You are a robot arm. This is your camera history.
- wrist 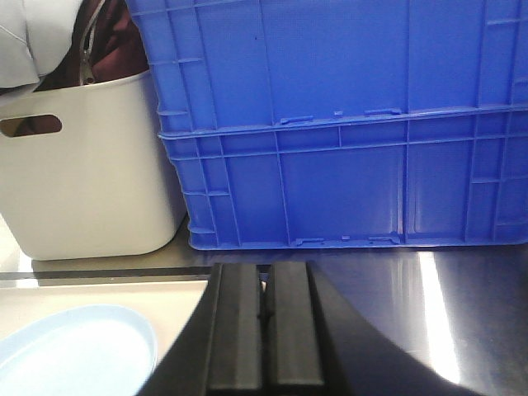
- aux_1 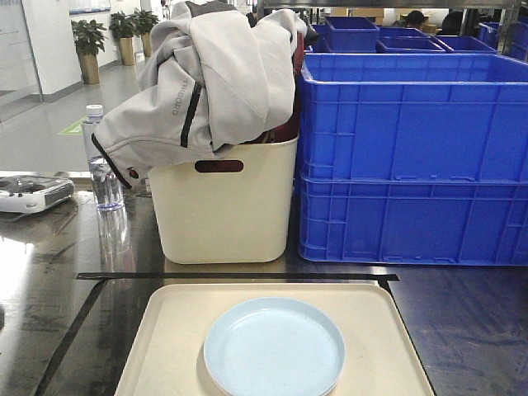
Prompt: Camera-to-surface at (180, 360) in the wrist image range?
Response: around 74 mm

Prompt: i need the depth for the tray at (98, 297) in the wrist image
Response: around 483 mm

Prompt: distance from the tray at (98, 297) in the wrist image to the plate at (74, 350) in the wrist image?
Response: around 83 mm

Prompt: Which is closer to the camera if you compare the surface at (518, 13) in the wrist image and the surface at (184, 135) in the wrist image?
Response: the surface at (518, 13) in the wrist image

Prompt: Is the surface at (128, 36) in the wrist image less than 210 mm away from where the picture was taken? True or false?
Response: false

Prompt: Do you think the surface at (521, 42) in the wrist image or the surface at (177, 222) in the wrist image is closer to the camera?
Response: the surface at (521, 42) in the wrist image

